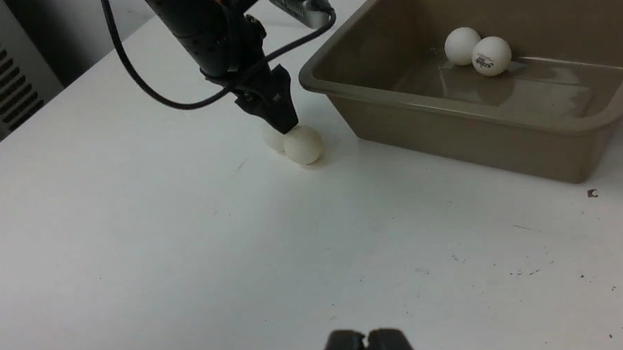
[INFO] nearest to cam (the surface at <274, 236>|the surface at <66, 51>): surface at <274, 236>
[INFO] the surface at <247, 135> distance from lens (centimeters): 74.3
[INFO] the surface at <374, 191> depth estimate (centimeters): 60.5
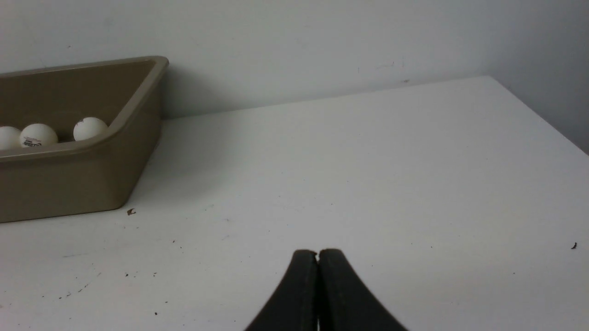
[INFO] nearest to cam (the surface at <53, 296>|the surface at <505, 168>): surface at <53, 296>
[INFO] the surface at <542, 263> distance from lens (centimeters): 30.8
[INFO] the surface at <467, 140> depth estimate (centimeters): 45.5
